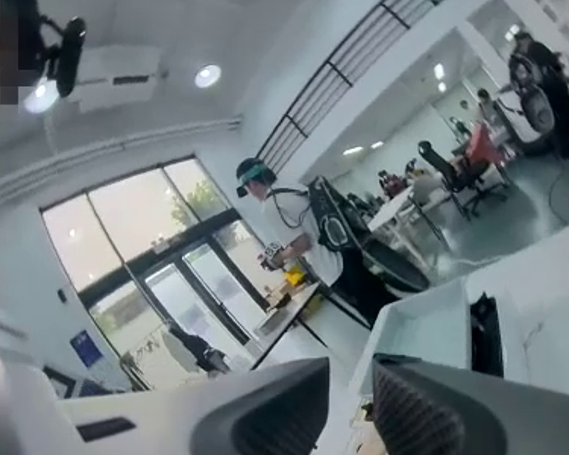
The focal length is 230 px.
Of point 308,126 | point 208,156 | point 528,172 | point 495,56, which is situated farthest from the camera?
point 208,156

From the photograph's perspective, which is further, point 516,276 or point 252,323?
point 252,323

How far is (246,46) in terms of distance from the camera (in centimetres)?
443.3

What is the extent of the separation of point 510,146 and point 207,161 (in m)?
6.357

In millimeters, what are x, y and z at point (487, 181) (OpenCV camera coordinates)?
(2632, -681, 2241)

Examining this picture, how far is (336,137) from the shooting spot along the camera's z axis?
15.331 feet

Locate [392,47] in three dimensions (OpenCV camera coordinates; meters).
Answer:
(1.690, -3.274, 3.207)

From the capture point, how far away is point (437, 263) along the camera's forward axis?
7.039 feet

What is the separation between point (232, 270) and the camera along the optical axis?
501.4 centimetres

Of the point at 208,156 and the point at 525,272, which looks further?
the point at 208,156

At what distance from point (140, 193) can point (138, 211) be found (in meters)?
0.437

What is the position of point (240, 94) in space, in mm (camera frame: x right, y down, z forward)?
(-1281, -3452, 5790)

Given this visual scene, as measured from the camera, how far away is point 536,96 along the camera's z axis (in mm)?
1153

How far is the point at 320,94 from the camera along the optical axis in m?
4.539

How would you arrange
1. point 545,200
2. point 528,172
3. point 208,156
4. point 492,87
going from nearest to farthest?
point 545,200 < point 528,172 < point 492,87 < point 208,156

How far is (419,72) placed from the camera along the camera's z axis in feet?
10.967

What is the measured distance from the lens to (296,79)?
471.1 cm

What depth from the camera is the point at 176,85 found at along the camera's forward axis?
448.4cm

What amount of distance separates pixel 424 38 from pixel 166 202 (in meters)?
5.845

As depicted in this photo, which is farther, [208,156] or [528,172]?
[208,156]

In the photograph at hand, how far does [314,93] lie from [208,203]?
134.99 inches

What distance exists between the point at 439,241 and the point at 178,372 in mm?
4588

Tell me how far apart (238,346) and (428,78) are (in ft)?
21.291
